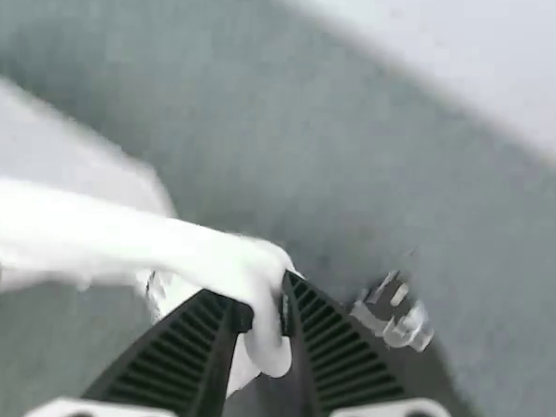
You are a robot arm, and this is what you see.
Report the depth value at the spot at (527,205).
A) 1070 mm
B) 750 mm
C) 1526 mm
D) 526 mm

D) 526 mm

Depth order question: does the spot at (523,220) come after the spot at (407,284) going away from the camera?
A) No
B) Yes

B) Yes

How far is the spot at (218,173) from the spot at (527,205)?
A) 398 mm
B) 182 mm

A) 398 mm

